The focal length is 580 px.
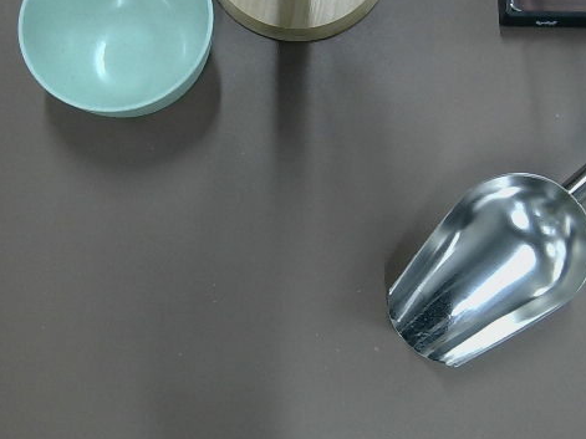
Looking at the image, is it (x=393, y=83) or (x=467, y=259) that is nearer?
(x=467, y=259)

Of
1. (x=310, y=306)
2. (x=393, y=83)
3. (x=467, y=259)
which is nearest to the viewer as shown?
(x=467, y=259)

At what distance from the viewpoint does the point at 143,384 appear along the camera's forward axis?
41.6cm

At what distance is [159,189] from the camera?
1.446 ft

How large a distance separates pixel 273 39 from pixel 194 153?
111mm

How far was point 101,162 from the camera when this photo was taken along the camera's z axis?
0.446 meters

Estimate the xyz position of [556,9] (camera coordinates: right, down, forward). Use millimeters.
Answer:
(208, -166, 446)

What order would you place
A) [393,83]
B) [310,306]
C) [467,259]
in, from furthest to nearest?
[393,83]
[310,306]
[467,259]

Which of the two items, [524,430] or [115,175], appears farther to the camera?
[115,175]

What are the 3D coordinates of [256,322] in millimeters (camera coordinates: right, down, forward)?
(-26, 75, 420)

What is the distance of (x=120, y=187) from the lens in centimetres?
44.2

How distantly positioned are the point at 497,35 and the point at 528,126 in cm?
7.8

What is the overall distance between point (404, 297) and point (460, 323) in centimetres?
4.2

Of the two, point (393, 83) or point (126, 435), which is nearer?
point (126, 435)

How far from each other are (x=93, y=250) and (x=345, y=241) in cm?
18.7

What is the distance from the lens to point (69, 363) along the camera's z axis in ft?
1.379

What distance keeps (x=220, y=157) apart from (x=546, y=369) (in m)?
0.286

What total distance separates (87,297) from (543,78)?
15.17 inches

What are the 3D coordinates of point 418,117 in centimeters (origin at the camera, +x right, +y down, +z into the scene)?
(9.7, -7.9, 44.3)

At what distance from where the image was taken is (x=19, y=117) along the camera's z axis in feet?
1.493

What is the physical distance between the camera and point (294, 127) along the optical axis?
44.5 cm

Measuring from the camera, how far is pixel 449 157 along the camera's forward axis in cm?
43.6

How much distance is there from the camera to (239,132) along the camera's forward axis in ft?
1.464
